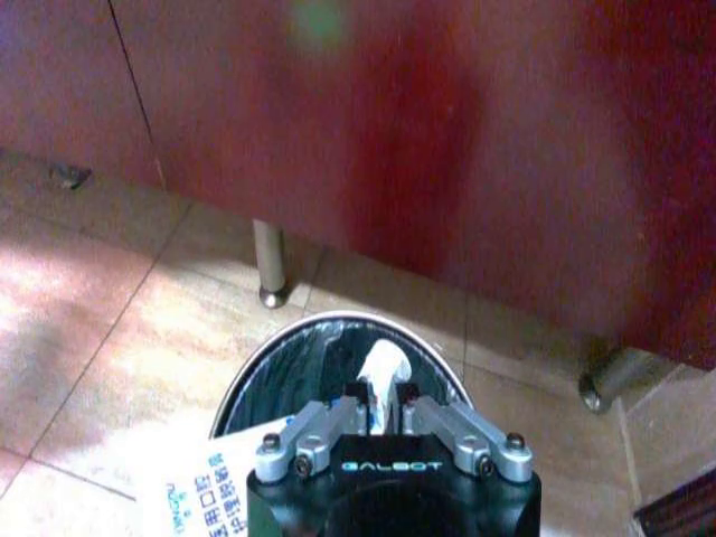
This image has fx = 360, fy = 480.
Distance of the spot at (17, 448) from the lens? 56.9 cm
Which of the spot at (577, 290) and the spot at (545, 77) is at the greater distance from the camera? The spot at (577, 290)
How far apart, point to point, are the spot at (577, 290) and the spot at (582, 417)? 30.0 cm
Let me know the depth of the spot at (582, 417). 65.7 cm
